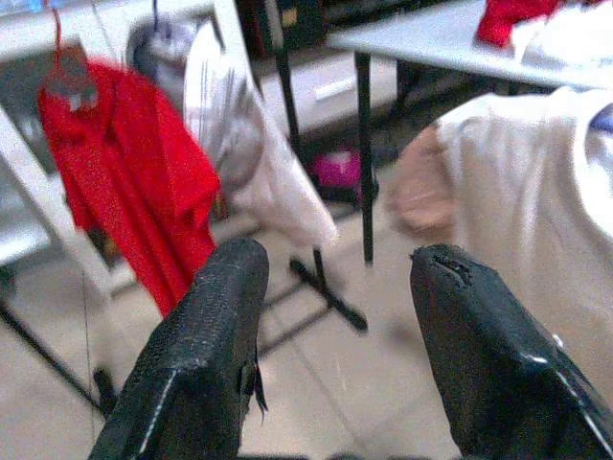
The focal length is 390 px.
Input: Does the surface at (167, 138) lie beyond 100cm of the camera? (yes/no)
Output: no
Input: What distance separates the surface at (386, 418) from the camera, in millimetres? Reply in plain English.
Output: The camera is separated from the surface at (386, 418) by 863mm.
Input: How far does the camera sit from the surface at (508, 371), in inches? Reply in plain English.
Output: From the viewpoint of this photo, the surface at (508, 371) is 2.4in away.
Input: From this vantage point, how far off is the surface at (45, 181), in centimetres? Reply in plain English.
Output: From the viewpoint of this photo, the surface at (45, 181) is 105.5cm away.
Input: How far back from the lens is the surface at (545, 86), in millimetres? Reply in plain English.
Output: The surface at (545, 86) is at a depth of 501mm.
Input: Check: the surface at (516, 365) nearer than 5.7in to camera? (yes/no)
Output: yes
